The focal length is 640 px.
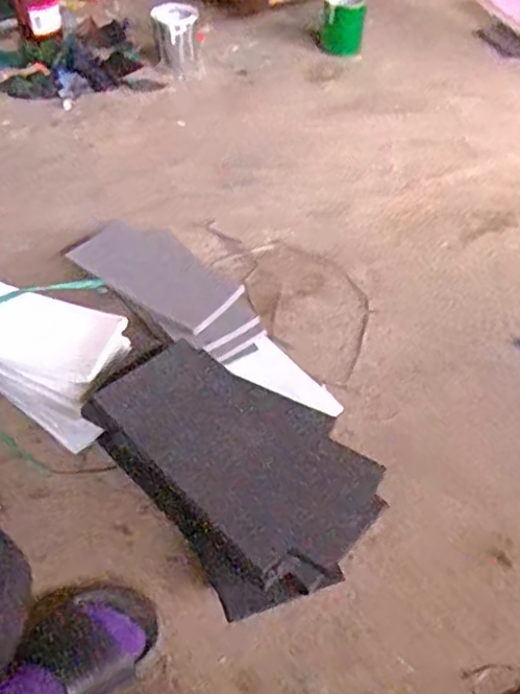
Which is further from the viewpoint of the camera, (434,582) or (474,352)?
(474,352)

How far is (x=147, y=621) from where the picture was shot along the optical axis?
688 mm

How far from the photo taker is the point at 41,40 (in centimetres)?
145.8

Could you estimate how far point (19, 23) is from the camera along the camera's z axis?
4.726 feet

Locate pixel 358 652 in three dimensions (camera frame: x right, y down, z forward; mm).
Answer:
(105, 325, 680)

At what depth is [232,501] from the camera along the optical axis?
2.437 ft

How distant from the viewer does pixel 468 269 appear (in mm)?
1073

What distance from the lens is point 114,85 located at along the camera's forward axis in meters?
1.447

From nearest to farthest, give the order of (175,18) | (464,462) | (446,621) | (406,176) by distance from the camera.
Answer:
(446,621) → (464,462) → (406,176) → (175,18)

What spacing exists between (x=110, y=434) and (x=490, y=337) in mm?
585

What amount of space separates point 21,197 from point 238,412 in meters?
0.796

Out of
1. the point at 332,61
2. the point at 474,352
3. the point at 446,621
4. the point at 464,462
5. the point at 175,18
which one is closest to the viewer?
the point at 446,621

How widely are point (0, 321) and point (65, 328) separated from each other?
88 millimetres

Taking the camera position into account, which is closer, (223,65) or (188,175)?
(188,175)

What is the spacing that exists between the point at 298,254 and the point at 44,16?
0.900m

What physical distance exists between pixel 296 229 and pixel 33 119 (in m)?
0.634

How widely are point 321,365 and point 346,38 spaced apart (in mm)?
952

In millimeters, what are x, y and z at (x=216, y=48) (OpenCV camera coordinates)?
(-103, -698, 1494)

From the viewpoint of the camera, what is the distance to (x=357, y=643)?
68.4cm

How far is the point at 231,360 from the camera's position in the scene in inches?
35.91

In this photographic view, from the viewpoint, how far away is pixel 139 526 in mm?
753

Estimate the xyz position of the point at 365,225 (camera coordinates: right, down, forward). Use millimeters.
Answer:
(190, -219, 1163)

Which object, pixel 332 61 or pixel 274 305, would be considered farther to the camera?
pixel 332 61
